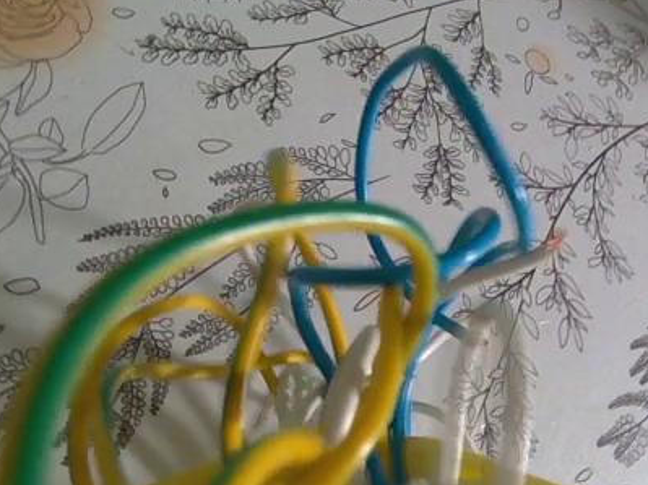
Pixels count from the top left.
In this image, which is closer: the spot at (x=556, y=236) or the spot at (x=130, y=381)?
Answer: the spot at (x=130, y=381)
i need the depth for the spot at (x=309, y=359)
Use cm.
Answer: 12.4 centimeters
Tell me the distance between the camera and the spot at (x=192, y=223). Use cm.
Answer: 12.7 centimeters
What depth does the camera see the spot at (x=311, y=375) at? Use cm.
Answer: 12.1 centimeters
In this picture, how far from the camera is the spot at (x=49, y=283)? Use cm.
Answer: 11.2 centimeters
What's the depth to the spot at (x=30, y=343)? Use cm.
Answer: 10.7 centimeters
